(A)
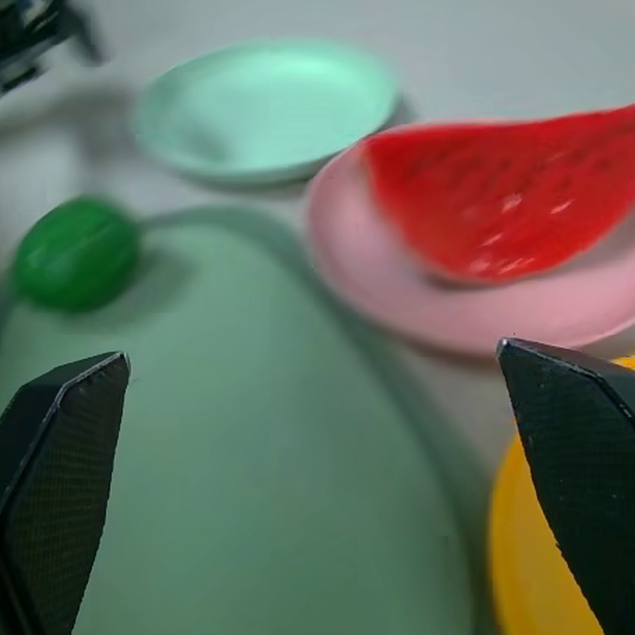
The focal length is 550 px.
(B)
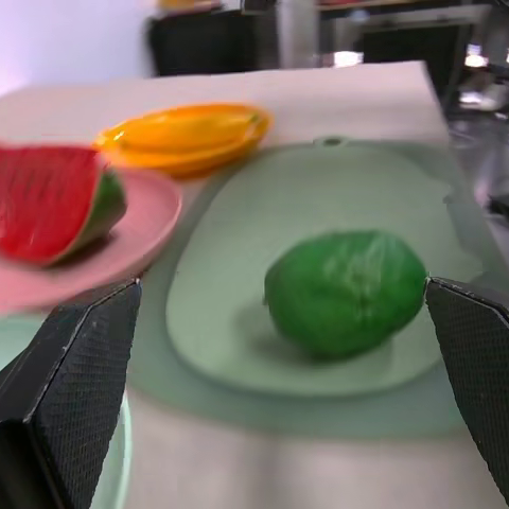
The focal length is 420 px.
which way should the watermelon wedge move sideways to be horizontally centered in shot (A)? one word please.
Left

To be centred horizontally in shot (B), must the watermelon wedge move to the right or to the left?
Right

